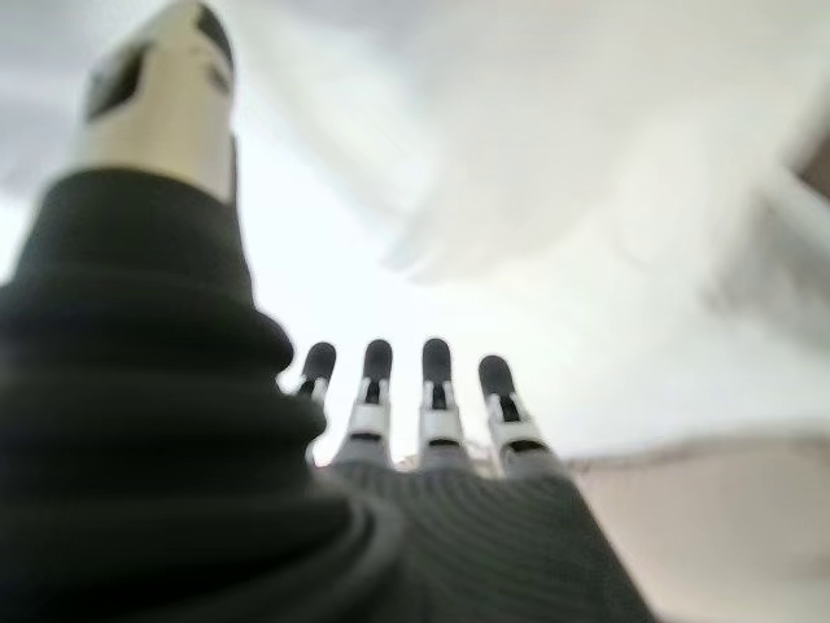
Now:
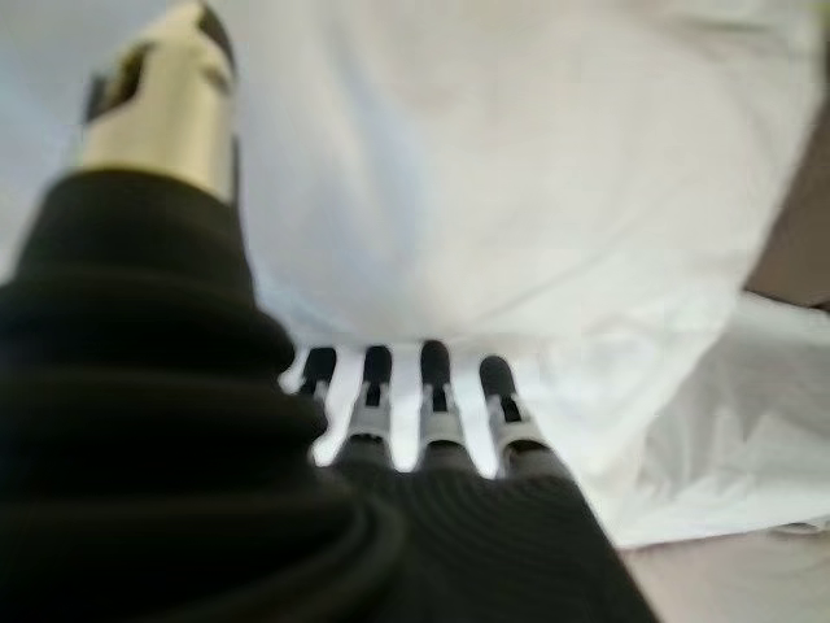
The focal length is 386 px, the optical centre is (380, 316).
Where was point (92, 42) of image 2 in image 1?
out of view
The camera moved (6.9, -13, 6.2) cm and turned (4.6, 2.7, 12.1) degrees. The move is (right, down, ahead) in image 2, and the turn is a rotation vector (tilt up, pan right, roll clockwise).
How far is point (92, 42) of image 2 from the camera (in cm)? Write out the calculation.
Same point in image 1: out of view, so can't triangulate
Depth by eye ≈ 14.5 cm
